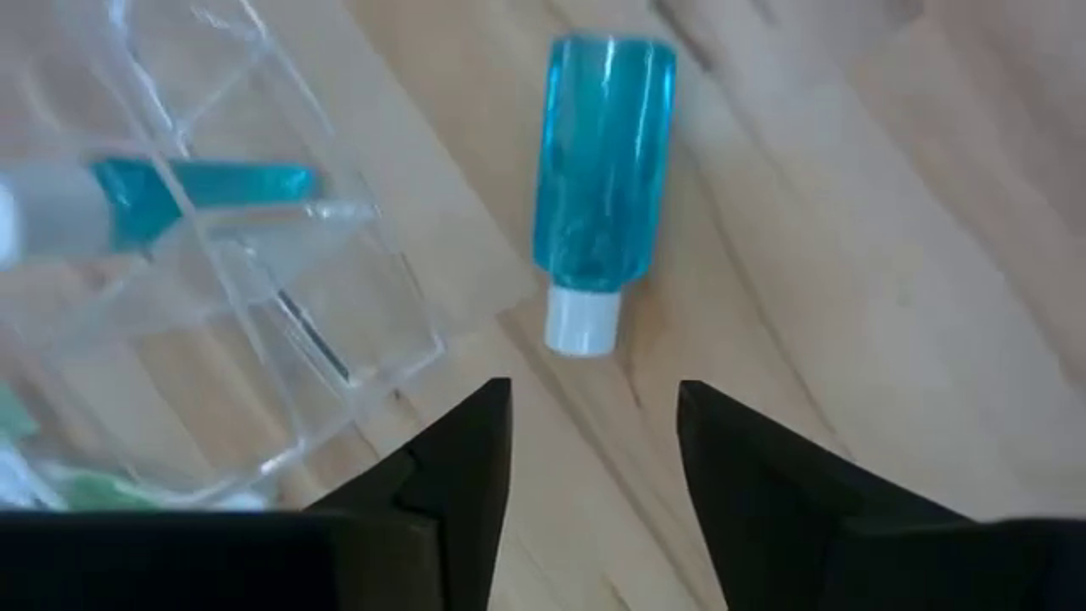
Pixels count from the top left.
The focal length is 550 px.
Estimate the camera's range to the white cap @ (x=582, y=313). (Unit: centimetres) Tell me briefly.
16.3 centimetres from the camera.
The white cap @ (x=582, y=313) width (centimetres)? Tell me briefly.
roughly 2.1 centimetres
